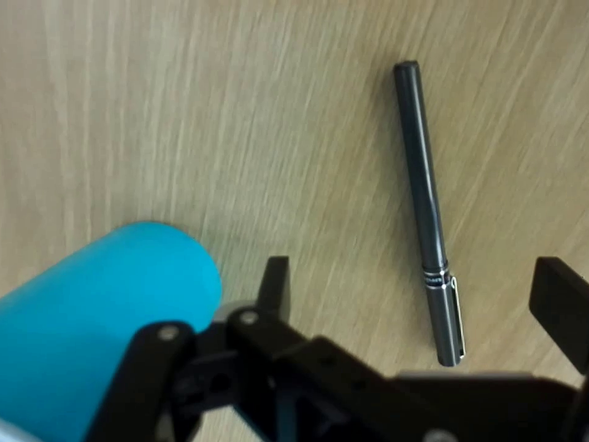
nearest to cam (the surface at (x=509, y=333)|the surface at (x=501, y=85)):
The surface at (x=501, y=85)
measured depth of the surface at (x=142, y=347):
4.1 in
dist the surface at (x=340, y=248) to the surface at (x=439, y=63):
3.3 in
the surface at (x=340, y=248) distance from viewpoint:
7.6 in
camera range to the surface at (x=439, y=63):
6.1 in
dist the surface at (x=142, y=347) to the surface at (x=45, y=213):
5.4 in
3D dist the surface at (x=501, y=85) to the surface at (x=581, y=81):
1.0 in
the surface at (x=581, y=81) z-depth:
5.9 in
